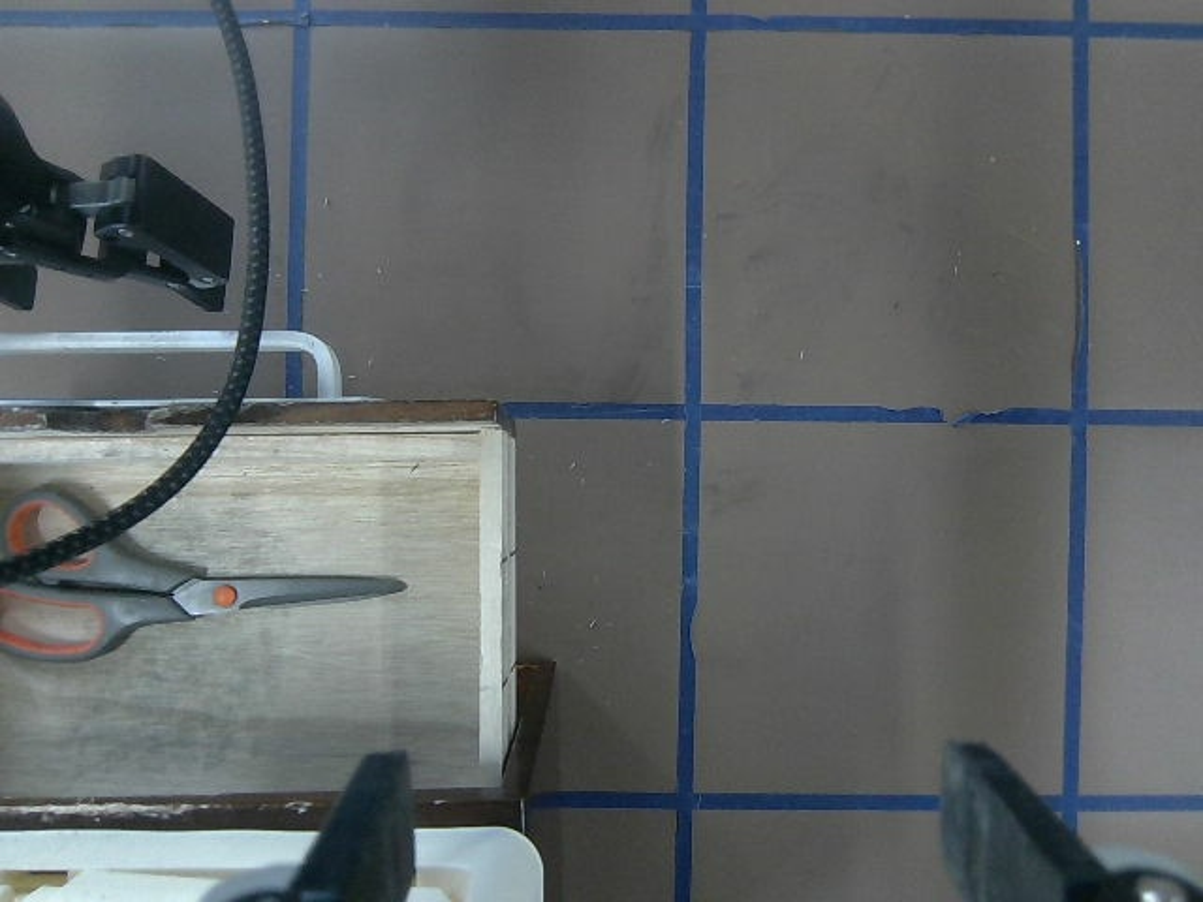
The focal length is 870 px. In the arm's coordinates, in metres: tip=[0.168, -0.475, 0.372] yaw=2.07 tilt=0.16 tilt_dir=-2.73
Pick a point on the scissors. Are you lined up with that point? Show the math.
Scissors: pixel (81, 609)
Where the gripper would land: (623, 583)
Gap right in the image ≈ -0.259 m
Gap up in the image ≈ 0.003 m
Image right, in the arm's axes = (cos(yaw), sin(yaw)) = (cos(2.07), sin(2.07)) = (-0.479, 0.878)
Image up, in the arm's axes = (-sin(yaw), cos(yaw)) = (-0.878, -0.479)
Move = gap right × image right + gap up × image up = -0.259 × (-0.479, 0.878) + 0.003 × (-0.878, -0.479) = (0.121, -0.229) m
New position = tip + move = (0.168, -0.475) + (0.121, -0.229) = (0.289, -0.704) m
Length of the move = √(0.121² + (-0.229)²) = 0.259 m
Lined up (within 0.02 m)? 0.259 ≥ 0.02, so no
